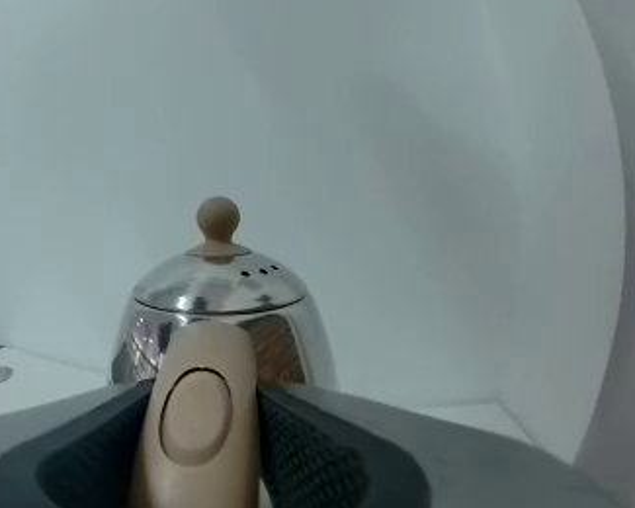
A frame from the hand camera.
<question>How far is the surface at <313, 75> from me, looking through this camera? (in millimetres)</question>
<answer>Approximately 330 millimeters.</answer>
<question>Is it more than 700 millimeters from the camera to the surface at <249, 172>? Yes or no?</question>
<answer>No.</answer>
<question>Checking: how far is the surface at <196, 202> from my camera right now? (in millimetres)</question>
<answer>Estimated at 332 millimeters.</answer>
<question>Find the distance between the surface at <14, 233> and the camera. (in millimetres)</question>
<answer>About 314 millimeters.</answer>
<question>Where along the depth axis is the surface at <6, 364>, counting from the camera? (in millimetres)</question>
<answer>I'd say 280 millimeters.</answer>
